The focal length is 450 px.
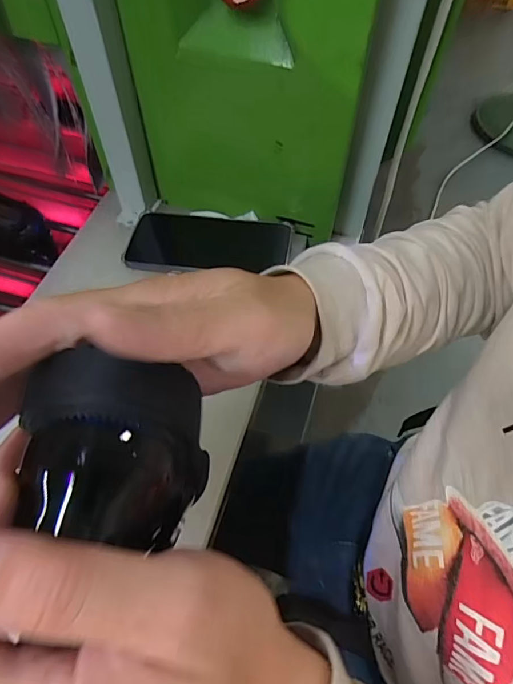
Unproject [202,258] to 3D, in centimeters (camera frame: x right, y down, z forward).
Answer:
(-6.0, -9.3, 49.5)

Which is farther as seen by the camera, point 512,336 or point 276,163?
point 276,163

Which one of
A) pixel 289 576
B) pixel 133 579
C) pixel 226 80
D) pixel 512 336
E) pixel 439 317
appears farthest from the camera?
pixel 289 576

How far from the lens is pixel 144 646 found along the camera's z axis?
12.6cm

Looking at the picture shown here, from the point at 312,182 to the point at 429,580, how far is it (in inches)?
13.75

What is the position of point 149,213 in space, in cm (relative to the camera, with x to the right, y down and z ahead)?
(-11.3, -13.7, 47.8)

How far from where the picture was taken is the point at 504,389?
0.898 feet

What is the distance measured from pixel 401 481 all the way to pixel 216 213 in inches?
12.74

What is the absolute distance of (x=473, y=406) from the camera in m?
0.297

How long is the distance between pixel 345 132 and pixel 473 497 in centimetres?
30.3

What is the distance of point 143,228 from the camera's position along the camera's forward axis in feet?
1.591

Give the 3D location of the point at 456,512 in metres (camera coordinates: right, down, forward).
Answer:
(0.134, 0.114, 0.298)

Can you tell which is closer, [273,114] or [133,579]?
[133,579]

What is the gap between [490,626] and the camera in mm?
263

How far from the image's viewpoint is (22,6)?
369 mm

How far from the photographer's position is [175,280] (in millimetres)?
191

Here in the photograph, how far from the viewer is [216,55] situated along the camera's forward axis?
350 millimetres

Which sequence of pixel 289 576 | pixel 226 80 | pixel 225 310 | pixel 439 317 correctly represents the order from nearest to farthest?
pixel 225 310 < pixel 439 317 < pixel 226 80 < pixel 289 576

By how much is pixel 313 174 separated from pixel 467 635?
38.0 centimetres

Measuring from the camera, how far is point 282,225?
0.462 m

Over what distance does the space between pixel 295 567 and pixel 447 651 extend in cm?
22.4

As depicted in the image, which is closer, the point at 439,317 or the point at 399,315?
the point at 399,315

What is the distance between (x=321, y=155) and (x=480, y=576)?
350mm
